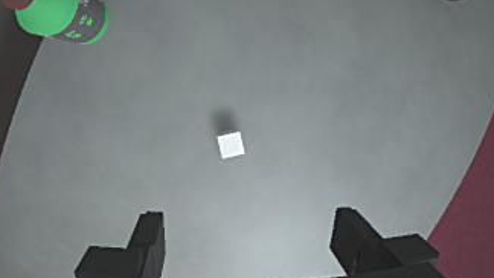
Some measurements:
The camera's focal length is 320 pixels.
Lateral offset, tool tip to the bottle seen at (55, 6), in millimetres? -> Left 151 mm.
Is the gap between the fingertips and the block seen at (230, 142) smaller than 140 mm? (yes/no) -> No.
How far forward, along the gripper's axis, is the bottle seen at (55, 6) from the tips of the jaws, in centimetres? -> 13.0 cm.
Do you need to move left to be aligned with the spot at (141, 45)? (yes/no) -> Yes.
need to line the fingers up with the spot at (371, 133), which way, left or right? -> Right.
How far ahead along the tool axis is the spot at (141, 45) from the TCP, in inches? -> 9.8 in.
